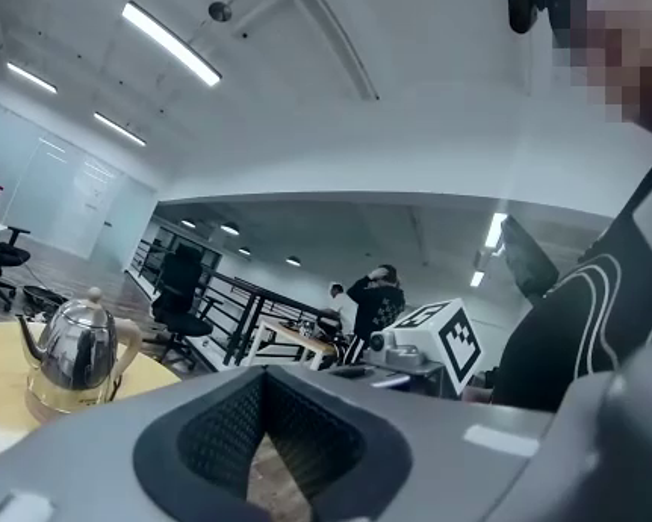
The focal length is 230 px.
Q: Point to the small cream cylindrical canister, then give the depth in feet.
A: no small cream cylindrical canister visible
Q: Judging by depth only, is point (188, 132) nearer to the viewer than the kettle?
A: no
